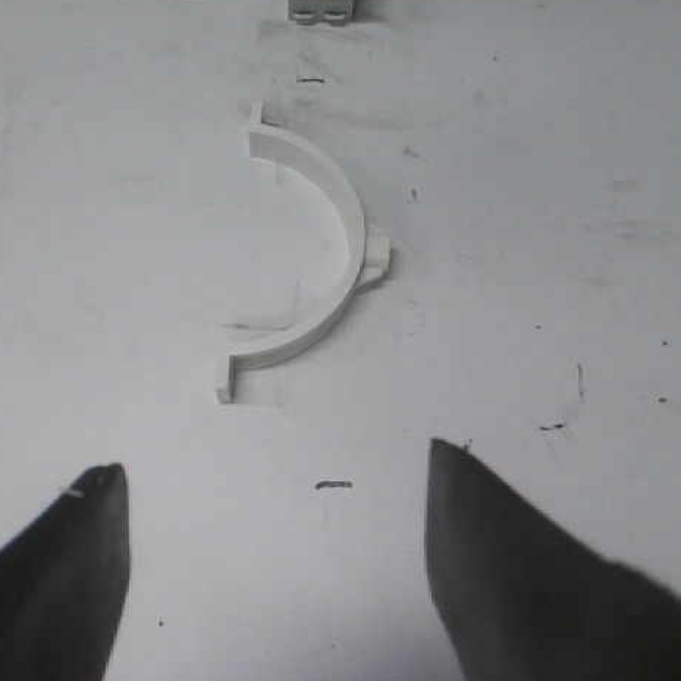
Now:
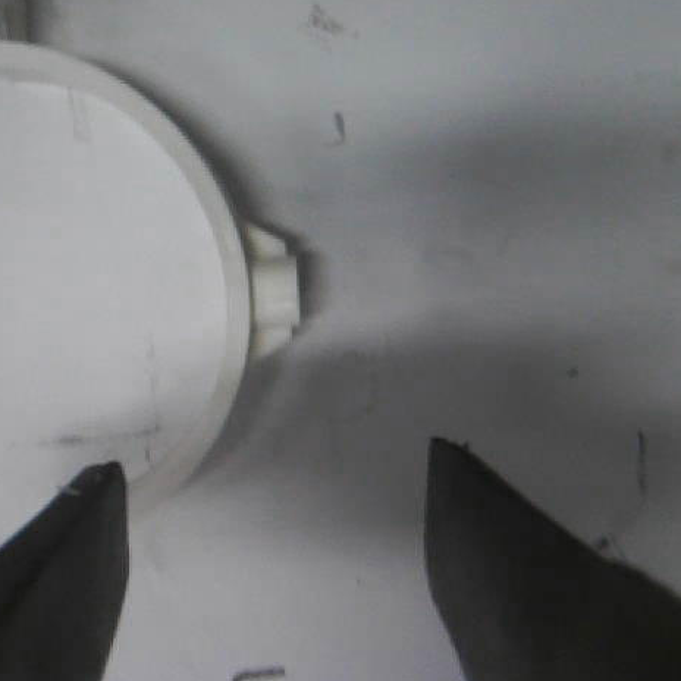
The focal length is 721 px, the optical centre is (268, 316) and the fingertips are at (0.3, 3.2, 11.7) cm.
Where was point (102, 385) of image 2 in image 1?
[264, 299]
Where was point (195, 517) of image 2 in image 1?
[308, 378]
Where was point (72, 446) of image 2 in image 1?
[240, 329]
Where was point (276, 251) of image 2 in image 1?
[378, 236]
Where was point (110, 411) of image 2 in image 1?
[266, 313]
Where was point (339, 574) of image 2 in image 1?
[393, 426]
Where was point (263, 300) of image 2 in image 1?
[370, 251]
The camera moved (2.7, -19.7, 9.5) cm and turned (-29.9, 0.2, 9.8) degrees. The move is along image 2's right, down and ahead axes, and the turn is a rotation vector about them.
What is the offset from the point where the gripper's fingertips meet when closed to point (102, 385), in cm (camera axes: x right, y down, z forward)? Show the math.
Same point in image 1: (264, 299)
Lens distortion: small
Without the rotation = (264, 299) rotated by (29.9, -0.2, -9.8) degrees = (221, -118)
Shift in y = -118 - 385 = -503 px
Pixels from centre = -118 - 316 = -434 px
Depth = (focal length * move down - pixels from centre * move ahead) / shift = (721 * (-19.7) - (-434) * 9.5) / (-503) = (-14203.7 - (-4123)) / (-503) = -10080.7 / (-503) = 20.0 cm
Right of the camera = (x - centre x) * depth / focal length = (102 - 268) * 20.0 / 721 = -4.6 cm
Down from the camera = (y - centre y) * depth / focal length = (385 - 316) * 20.0 / 721 = 1.9 cm
Offset = (right, down, depth) - fingertips = (-4.6, 1.9, 20.0) - (0.3, 3.2, 11.7) = (-4.9, -1.3, 8.3) cm
Between the fingers? no
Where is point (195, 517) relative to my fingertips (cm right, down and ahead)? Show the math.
Same point in image 1: (308, 378)
Lens distortion: small
Without the rotation = (308, 378) rotated by (29.9, -0.2, -9.8) degrees = (285, -27)
Shift in y = -27 - 517 = -544 px
Pixels from centre = -27 - 316 = -343 px
Depth = (focal length * move down - pixels from centre * move ahead) / shift = (721 * (-19.7) - (-343) * 9.5) / (-544) = (-14203.7 - (-3258.5)) / (-544) = -10945.2 / (-544) = 20.1 cm
Right of the camera = (x - centre x) * depth / focal length = (195 - 268) * 20.1 / 721 = -2.0 cm
Down from the camera = (y - centre y) * depth / focal length = (517 - 316) * 20.1 / 721 = 5.6 cm
Offset = (right, down, depth) - fingertips = (-2.0, 5.6, 20.1) - (0.3, 3.2, 11.7) = (-2.3, 2.4, 8.4) cm
Between the fingers? no
